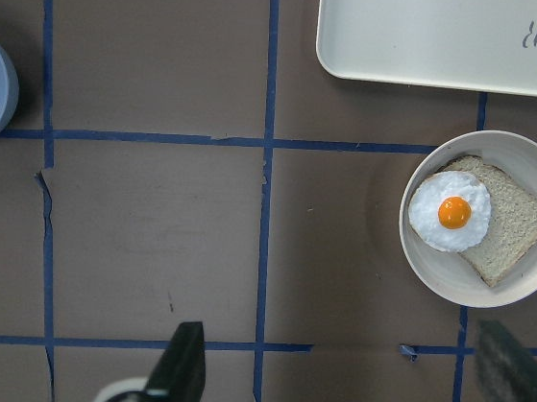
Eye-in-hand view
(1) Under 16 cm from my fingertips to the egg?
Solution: No.
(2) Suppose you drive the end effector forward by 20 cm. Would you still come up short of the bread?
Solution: Yes.
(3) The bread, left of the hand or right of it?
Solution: Right.
